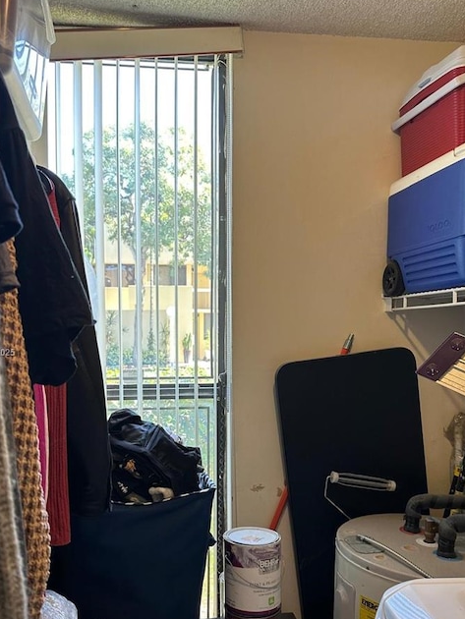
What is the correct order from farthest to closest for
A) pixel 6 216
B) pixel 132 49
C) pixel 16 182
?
pixel 132 49 → pixel 16 182 → pixel 6 216

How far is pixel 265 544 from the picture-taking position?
143 cm

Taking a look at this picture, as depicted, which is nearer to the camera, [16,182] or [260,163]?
[16,182]

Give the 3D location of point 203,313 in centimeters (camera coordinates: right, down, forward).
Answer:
(-9, 2, 180)

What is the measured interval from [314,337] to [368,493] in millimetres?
539

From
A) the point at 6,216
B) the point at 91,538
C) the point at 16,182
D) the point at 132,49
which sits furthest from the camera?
the point at 132,49

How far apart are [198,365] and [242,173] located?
0.64 m

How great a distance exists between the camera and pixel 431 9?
1.77 metres

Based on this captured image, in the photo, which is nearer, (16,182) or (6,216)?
(6,216)

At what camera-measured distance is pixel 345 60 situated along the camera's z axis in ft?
6.34

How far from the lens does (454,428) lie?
1915 mm

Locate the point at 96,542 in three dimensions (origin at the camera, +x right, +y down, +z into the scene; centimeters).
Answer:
(-34, 58, 135)

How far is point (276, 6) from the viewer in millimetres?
1725

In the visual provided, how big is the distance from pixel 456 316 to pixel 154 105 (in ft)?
4.02

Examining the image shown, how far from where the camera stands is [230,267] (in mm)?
1819

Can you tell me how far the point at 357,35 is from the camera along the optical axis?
6.33 feet

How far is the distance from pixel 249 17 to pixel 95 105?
54 centimetres

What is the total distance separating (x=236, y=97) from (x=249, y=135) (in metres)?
0.12

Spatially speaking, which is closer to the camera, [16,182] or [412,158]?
[16,182]

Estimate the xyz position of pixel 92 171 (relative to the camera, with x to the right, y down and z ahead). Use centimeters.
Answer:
(-43, -42, 174)

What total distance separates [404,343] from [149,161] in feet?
3.39

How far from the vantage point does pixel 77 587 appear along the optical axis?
136cm

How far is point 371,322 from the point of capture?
1925mm
